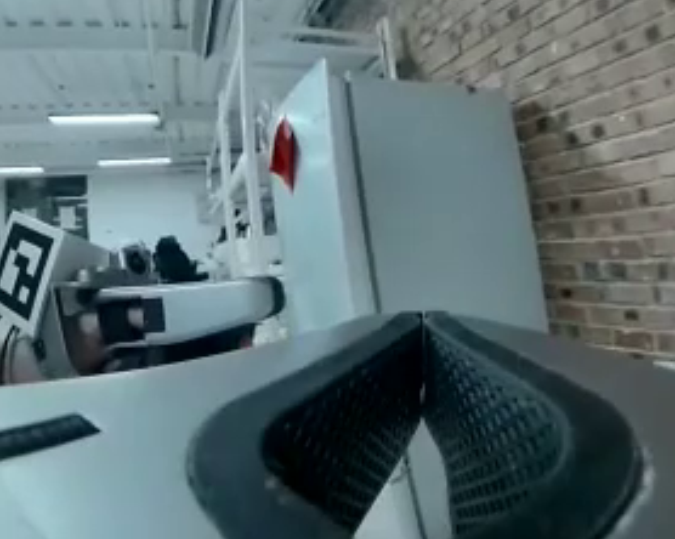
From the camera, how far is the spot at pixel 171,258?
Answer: 543.0 centimetres
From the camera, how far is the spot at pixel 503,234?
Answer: 83.5 centimetres
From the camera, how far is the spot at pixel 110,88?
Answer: 364.8 centimetres
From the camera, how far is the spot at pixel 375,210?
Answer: 69.0 centimetres
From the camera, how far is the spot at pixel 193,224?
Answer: 591.8 centimetres
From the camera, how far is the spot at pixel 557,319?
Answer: 96.2 centimetres
